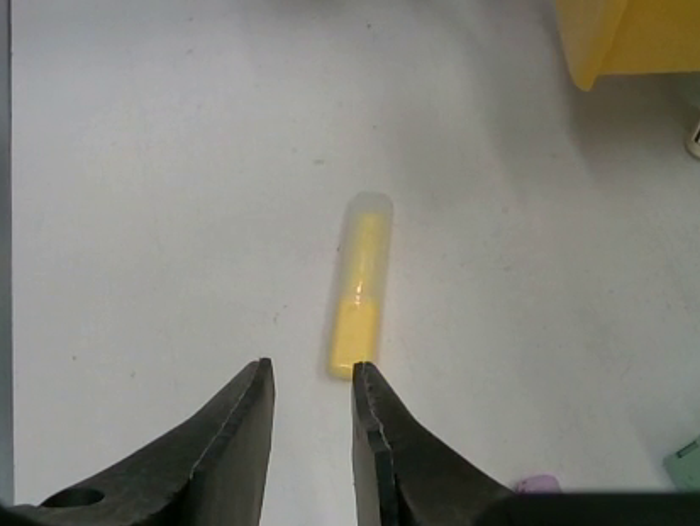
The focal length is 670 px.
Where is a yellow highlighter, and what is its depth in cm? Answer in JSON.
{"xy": [356, 330], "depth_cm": 35.6}
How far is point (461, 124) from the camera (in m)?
0.435
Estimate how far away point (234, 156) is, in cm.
43.7
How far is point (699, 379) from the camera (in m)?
0.349
